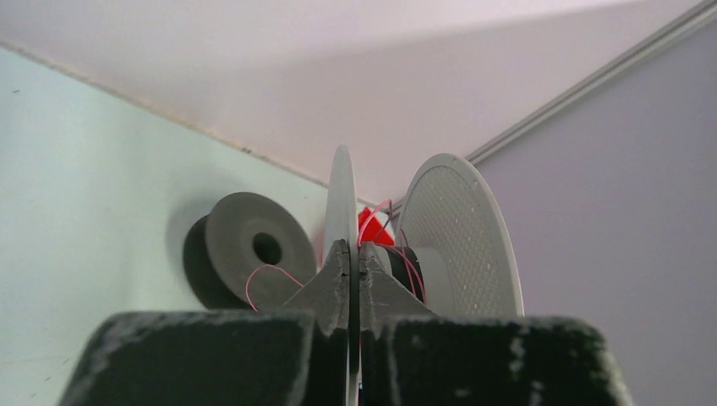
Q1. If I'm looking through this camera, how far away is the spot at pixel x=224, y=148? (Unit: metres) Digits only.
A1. 0.70

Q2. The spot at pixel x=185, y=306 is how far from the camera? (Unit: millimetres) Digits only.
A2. 475

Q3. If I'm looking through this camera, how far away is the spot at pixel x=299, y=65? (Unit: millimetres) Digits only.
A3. 636

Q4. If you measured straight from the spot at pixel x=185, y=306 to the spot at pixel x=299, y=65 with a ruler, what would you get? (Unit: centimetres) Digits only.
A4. 43

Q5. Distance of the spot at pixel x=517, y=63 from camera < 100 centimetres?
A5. yes

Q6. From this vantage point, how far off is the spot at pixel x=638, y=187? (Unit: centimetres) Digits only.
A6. 76

